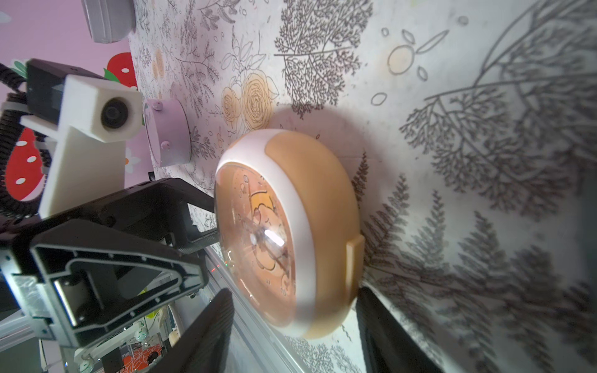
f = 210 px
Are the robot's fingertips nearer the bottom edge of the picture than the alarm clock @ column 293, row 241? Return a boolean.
true
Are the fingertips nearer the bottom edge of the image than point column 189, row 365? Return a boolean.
false
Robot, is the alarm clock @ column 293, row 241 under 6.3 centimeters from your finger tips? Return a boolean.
true
